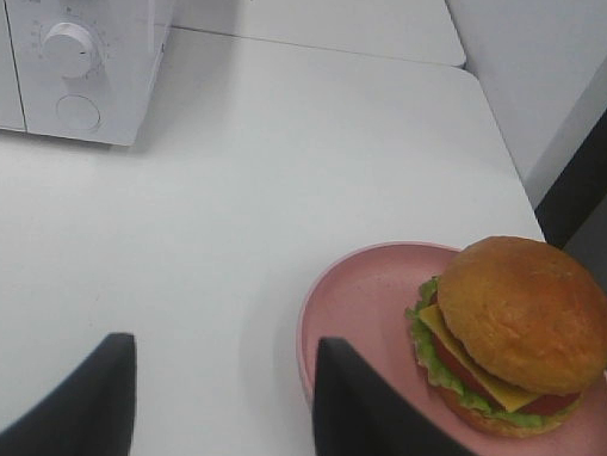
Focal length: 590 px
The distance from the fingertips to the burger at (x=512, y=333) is 26.3 cm.
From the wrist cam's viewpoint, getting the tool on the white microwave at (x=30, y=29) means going up.
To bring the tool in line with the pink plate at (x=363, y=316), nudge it right.
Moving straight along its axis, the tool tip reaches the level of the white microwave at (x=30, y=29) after 36.4 cm.
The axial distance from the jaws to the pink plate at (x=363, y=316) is 26.6 cm.
